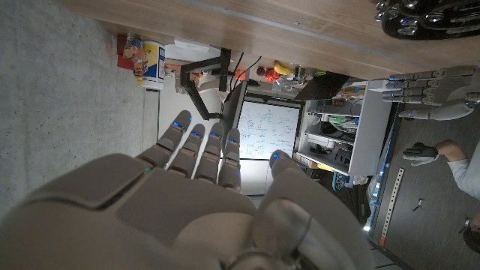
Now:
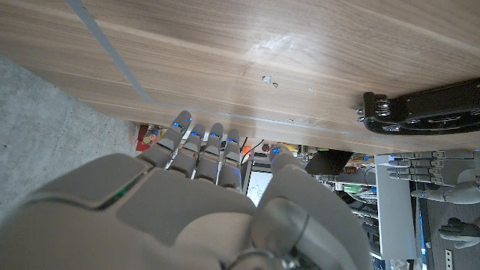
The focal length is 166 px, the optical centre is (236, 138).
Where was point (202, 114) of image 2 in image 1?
[193, 9]
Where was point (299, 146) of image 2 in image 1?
[296, 69]
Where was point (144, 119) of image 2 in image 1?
[120, 19]
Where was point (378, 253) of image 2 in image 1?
[346, 171]
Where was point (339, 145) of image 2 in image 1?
[338, 66]
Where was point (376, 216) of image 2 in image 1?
[352, 142]
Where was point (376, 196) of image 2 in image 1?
[357, 125]
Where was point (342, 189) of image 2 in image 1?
[327, 120]
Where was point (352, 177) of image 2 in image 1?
[339, 109]
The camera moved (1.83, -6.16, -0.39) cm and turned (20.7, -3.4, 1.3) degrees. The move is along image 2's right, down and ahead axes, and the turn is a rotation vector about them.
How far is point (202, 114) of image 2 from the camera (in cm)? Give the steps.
Same point in image 1: (193, 9)
Lens distortion: small, but non-square pixels can throw off triangulation
Depth ≈ 52.2 cm
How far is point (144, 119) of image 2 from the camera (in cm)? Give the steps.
Same point in image 1: (120, 19)
Lens distortion: small, but non-square pixels can throw off triangulation
Depth ≈ 64.6 cm
